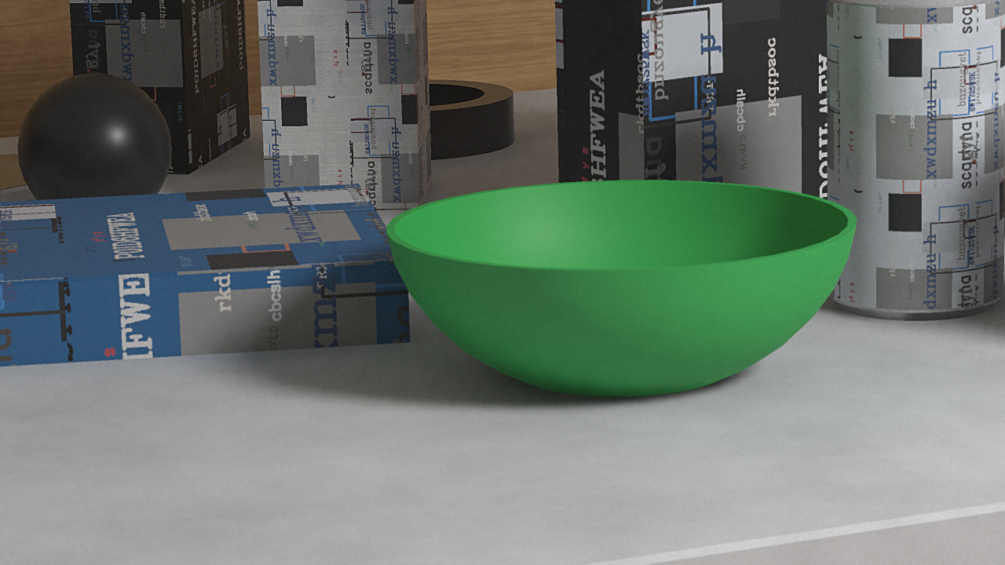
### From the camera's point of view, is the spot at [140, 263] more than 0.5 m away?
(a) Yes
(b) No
(a)

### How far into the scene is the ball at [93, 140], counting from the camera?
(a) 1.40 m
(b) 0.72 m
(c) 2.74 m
(a)

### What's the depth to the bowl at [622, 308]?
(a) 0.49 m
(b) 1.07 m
(b)

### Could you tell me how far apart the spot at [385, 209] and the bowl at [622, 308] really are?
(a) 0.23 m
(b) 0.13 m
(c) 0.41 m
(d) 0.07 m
(c)

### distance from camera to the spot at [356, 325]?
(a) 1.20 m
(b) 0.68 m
(a)

